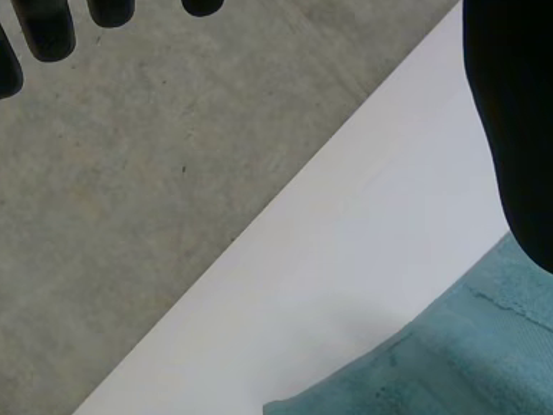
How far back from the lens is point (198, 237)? 25.3 in.
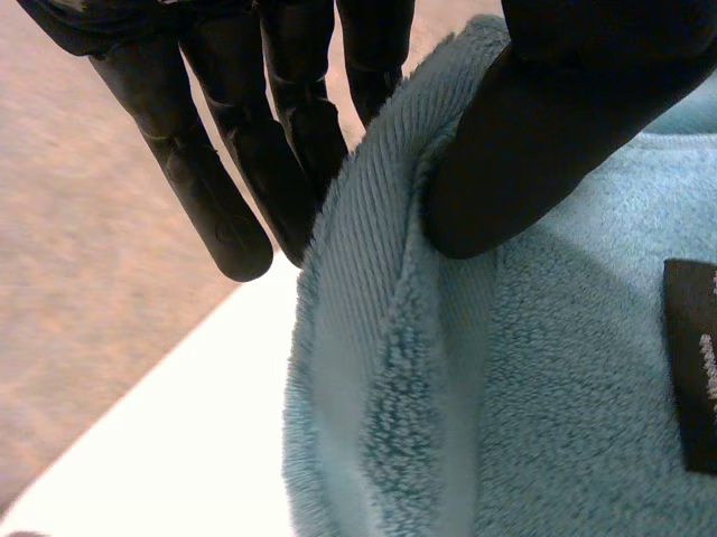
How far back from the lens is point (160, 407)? 21.5 in.
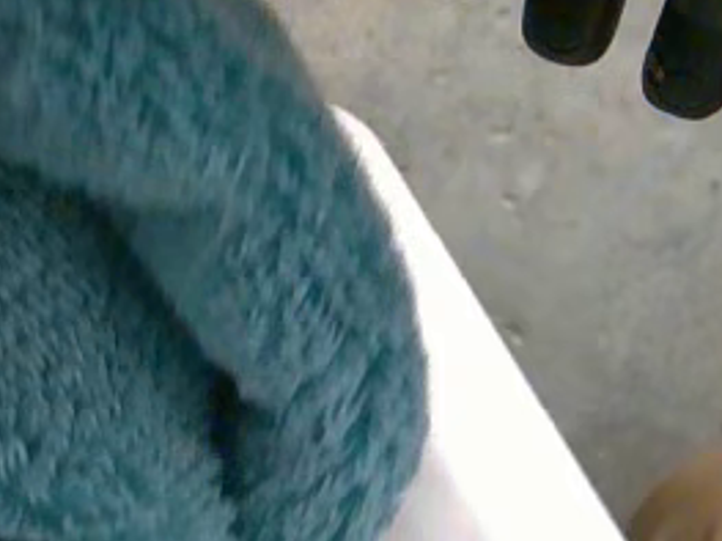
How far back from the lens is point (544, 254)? 24.5 in.
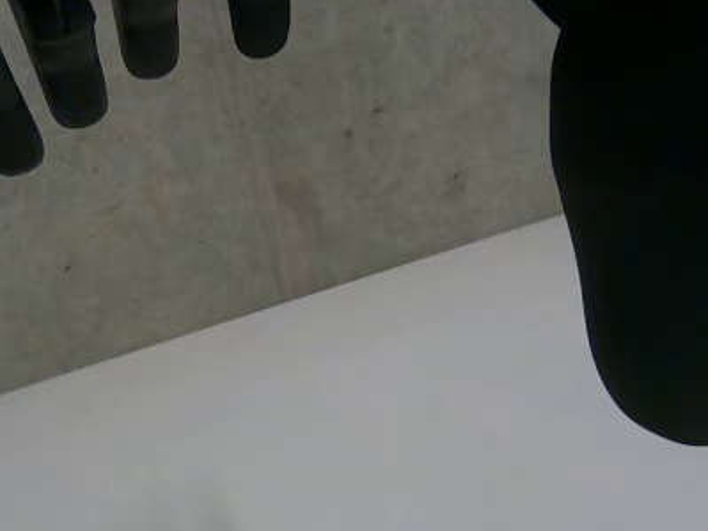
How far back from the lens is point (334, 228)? 29.4 in.
